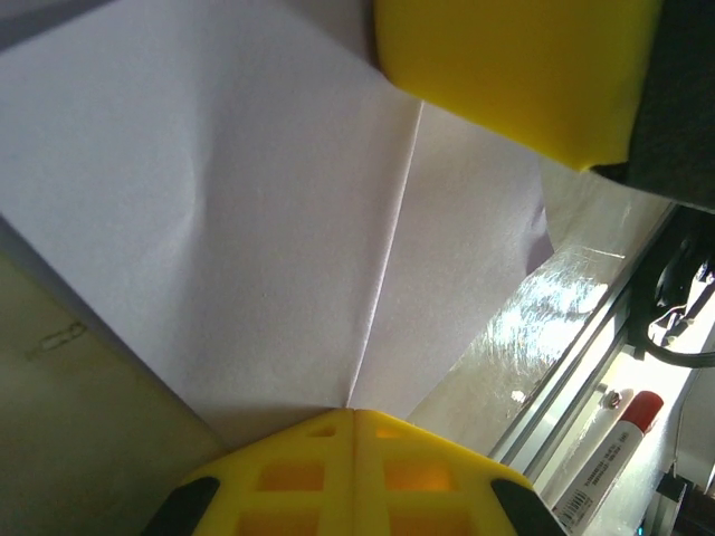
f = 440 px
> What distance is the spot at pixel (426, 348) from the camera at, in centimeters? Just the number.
10.7
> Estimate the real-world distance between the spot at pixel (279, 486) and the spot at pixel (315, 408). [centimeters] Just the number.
1.8
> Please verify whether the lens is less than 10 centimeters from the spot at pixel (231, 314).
Yes.
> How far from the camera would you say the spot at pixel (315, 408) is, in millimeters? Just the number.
86
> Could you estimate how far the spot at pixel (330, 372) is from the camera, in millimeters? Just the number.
86
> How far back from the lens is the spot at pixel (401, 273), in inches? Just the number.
3.6
